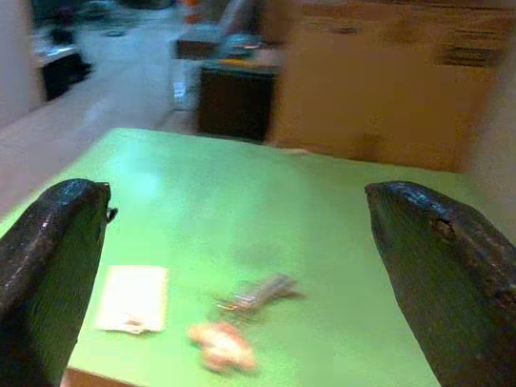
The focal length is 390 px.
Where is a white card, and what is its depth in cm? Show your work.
Pixel: (133, 297)
Endpoints: (100, 296), (167, 302)
Apparent size = √((167 − 100)² + (302 − 296)²) = 67 px
Actual size ≈ 6.4 cm
Depth = focal length × actual size ÷ apparent size = 390 × 6.4 ÷ 67 = 37.3 cm
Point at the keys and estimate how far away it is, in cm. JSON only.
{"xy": [253, 292], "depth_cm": 37.6}
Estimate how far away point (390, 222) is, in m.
0.09
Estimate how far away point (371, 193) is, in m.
0.10
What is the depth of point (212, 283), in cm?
39.7
